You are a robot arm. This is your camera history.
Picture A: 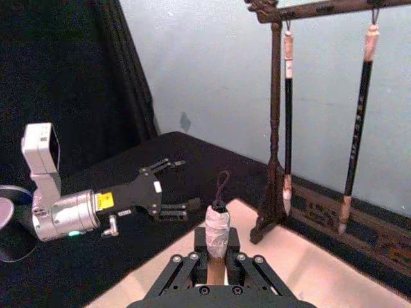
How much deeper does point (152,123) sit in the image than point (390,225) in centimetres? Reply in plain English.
72.0 cm more distance.
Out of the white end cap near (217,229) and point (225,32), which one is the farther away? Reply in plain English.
I think point (225,32).
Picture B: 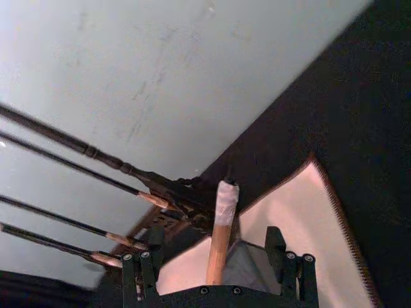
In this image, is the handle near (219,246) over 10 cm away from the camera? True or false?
True.
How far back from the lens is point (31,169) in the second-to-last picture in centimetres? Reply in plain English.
26.0 cm or so.
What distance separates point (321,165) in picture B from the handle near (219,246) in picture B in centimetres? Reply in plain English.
I'd say 14.3 cm.
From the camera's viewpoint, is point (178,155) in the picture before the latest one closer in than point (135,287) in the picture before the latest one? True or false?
False.
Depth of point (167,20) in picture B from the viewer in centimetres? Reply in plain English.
Roughly 32.5 cm from the viewpoint.
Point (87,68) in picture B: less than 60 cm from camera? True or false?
True.
